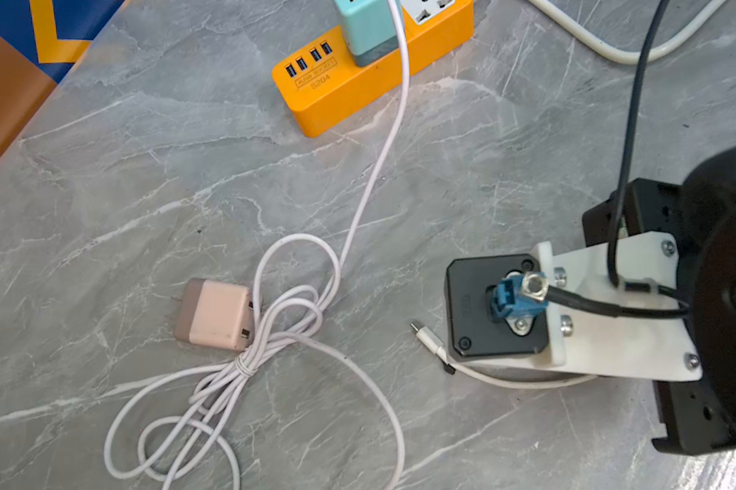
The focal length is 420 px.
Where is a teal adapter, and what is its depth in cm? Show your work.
Pixel: (365, 21)
Opposite edges: (341, 26), (388, 10)
Span in the image = sqrt((388 - 341)^2 + (26 - 10)^2) = 50 px
Actual span ≈ 3.3 cm
Distance from the camera = focal length * actual span / span in the image = 420 * 3.3 / 50 = 27.7 cm
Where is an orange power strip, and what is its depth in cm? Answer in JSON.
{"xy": [320, 78], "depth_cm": 31.2}
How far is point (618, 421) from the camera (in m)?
0.25
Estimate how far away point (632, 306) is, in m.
0.17
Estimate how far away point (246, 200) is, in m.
0.33
